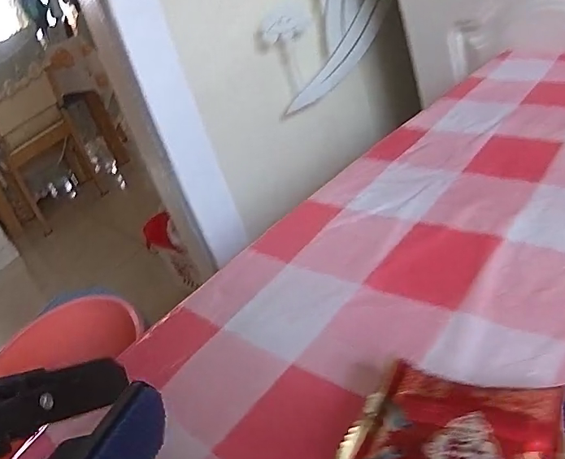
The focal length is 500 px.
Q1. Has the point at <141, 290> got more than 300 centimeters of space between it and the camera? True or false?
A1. false

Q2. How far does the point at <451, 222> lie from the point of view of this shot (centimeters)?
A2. about 26.9 centimeters

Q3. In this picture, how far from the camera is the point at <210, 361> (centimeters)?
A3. about 24.9 centimeters

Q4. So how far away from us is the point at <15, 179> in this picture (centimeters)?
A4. about 214.1 centimeters

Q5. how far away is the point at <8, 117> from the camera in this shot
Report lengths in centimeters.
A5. about 197.5 centimeters

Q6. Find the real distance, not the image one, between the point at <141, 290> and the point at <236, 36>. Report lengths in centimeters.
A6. about 112.9 centimeters

